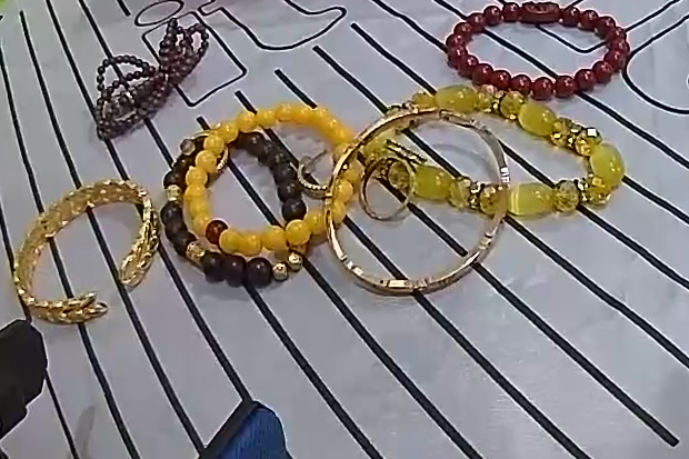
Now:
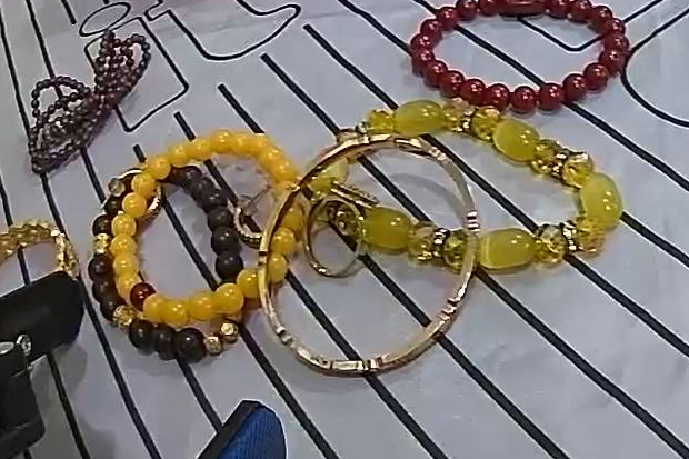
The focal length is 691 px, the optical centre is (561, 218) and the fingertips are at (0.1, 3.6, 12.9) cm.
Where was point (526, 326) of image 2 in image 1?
[547, 258]
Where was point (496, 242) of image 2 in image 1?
[522, 195]
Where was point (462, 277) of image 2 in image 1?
[495, 220]
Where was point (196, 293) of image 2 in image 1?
[267, 228]
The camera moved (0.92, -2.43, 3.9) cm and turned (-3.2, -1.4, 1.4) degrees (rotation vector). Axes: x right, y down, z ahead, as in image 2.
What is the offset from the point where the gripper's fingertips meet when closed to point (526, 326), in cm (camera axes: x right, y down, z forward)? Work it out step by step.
Same point in image 1: (547, 258)
Lens distortion: small
Corrected for the turn = (547, 258) rotated by (3.2, 1.4, -1.4) degrees = (564, 219)
Disparity in y = 219 - 326 = -107 px
Pixels from centre = 219 - 218 = 1 px
Depth = (focal length * move down - pixels from centre * move ahead) / disparity = (691 * (-2.43) - 1 * 3.9) / (-107) = (-1679.13 - 3.9) / (-107) = -1683.03 / (-107) = 15.7 cm
Right of the camera = (x - centre x) * depth / focal length = (526 - 561) * 15.7 / 691 = -0.8 cm
Down from the camera = (y - centre y) * depth / focal length = (326 - 218) * 15.7 / 691 = 2.5 cm
Offset = (right, down, depth) - fingertips = (-0.8, 2.5, 15.7) - (0.1, 3.6, 12.9) = (-0.9, -1.1, 2.8) cm
If I closed now, would that point be between the fingertips? no
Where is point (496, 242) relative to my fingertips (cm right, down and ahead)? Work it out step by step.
Same point in image 1: (522, 195)
Lens distortion: small
Corrected for the turn = (522, 195) rotated by (3.2, 1.4, -1.4) degrees = (538, 157)
Disparity in y = 157 - 242 = -85 px
Pixels from centre = 157 - 218 = -61 px
Depth = (focal length * move down - pixels from centre * move ahead) / disparity = (691 * (-2.43) - (-61) * 3.9) / (-85) = (-1679.13 - (-237.9)) / (-85) = -1441.23 / (-85) = 17.0 cm
Right of the camera = (x - centre x) * depth / focal length = (496 - 561) * 17.0 / 691 = -1.6 cm
Down from the camera = (y - centre y) * depth / focal length = (242 - 218) * 17.0 / 691 = 0.6 cm
Offset = (right, down, depth) - fingertips = (-1.6, 0.6, 17.0) - (0.1, 3.6, 12.9) = (-1.7, -3.0, 4.1) cm
If I closed now, would that point be between the fingertips? no
